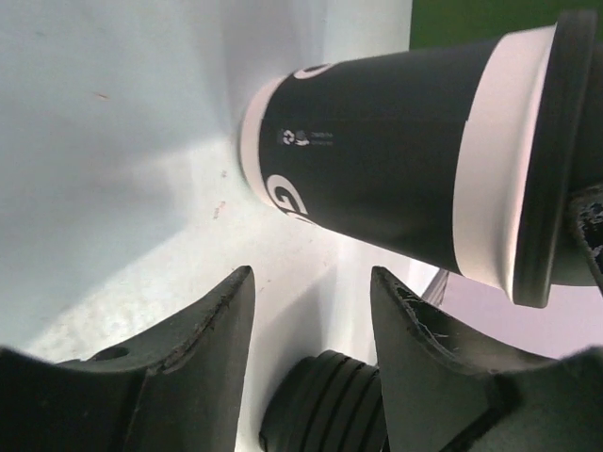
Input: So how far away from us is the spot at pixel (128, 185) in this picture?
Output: 13.0 centimetres.
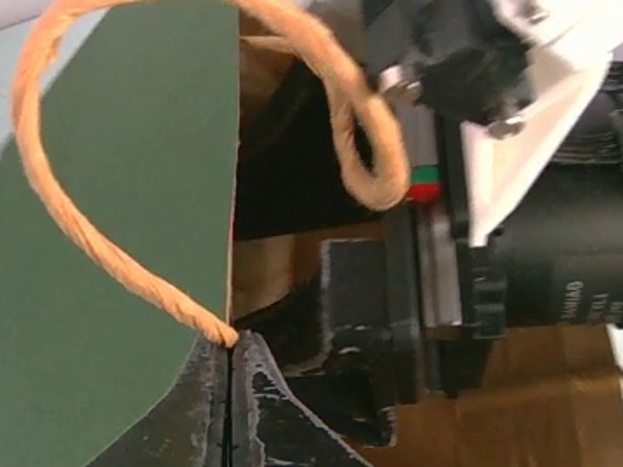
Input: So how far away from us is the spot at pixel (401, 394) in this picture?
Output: 17.1 centimetres.
